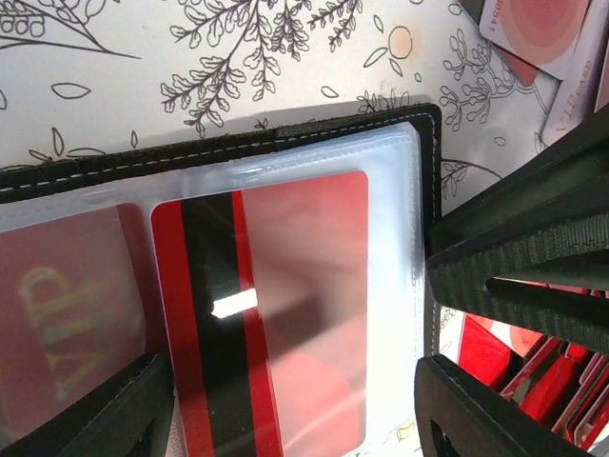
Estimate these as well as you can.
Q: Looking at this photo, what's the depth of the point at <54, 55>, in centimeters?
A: The point at <54, 55> sits about 7.4cm away.
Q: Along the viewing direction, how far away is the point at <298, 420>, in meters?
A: Approximately 0.120m.
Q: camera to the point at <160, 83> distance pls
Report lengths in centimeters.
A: It's 8.5cm away.
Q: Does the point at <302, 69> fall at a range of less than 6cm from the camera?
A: No
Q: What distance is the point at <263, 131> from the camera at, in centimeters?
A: The depth is 9.9cm.
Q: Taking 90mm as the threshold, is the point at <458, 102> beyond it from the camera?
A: Yes
